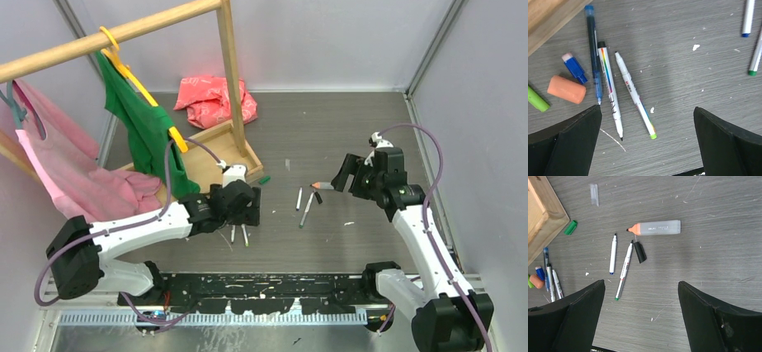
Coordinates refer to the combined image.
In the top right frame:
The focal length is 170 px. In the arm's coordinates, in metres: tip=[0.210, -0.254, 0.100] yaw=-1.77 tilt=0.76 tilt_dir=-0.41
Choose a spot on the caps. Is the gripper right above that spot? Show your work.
Caps: pixel (534, 98)
Going straight down, the gripper lands at: (636, 95)
Gap right in the picture ~ -0.124 m
Gap up in the picture ~ -0.001 m
Picture right, in the arm's axes = (cos(yaw), sin(yaw)) = (cos(-1.77), sin(-1.77)) = (-0.198, -0.980)
Picture up, in the arm's axes = (-sin(yaw), cos(yaw)) = (0.980, -0.198)
Move = gap right * picture right + gap up * picture up = -0.124 * (-0.198, -0.980) + (-0.001) * (0.980, -0.198) = (0.024, 0.122) m
Goal = tip + move = (0.210, -0.254) + (0.024, 0.122) = (0.234, -0.132) m
Distance to move = sqrt(0.024**2 + 0.122**2) = 0.124 m
Lined up (within 0.02 m)? 0.124 >= 0.02, so no
